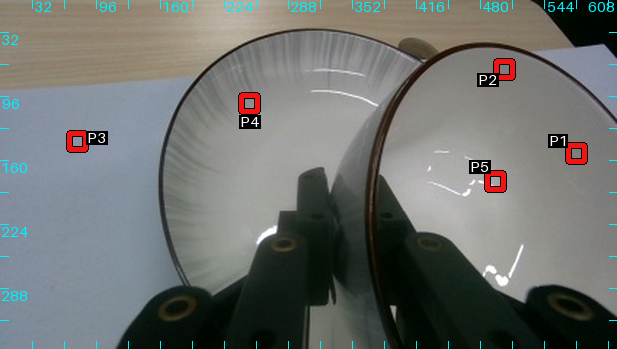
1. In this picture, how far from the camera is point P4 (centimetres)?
16.3cm
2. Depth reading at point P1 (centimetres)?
10.2cm
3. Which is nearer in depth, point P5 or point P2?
point P2
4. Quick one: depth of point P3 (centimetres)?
14.3cm
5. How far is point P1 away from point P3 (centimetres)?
19.8cm
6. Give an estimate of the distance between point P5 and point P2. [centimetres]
4.8cm
